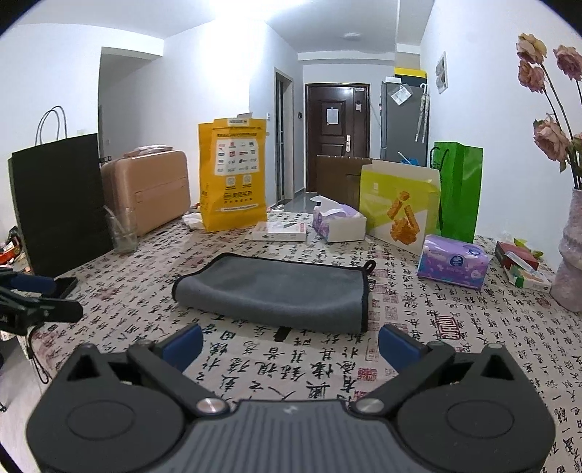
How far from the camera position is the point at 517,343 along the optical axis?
287 millimetres

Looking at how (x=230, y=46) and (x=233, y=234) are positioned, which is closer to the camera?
(x=233, y=234)

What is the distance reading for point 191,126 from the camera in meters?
2.906

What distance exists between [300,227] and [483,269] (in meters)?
0.448

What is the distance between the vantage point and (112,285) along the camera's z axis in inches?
18.17

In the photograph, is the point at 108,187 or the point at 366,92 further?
the point at 366,92

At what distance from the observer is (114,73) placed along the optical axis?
9.038 feet

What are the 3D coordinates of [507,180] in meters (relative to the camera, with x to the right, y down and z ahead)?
(0.924, -0.351, 0.850)

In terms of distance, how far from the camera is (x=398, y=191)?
1.898 feet

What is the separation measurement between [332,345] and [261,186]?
53.8cm

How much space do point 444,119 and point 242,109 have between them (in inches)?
83.90

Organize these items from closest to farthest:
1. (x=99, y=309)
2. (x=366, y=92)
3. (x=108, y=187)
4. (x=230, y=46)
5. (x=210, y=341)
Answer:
(x=210, y=341) → (x=99, y=309) → (x=108, y=187) → (x=230, y=46) → (x=366, y=92)

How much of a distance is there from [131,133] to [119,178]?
3.609 m

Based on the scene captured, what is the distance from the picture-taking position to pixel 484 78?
2.970ft

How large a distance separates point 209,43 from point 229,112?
3.428 ft

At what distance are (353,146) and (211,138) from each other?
179.74 inches

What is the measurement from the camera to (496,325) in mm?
333

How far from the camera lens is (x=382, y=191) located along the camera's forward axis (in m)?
0.618

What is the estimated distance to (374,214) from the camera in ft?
2.178

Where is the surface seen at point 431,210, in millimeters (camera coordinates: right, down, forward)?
(306, -113, 532)

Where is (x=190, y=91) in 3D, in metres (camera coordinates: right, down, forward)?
(-1.266, -2.124, 2.705)

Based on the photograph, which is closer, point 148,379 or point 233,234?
point 148,379

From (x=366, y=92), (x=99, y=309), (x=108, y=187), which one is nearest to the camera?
(x=99, y=309)
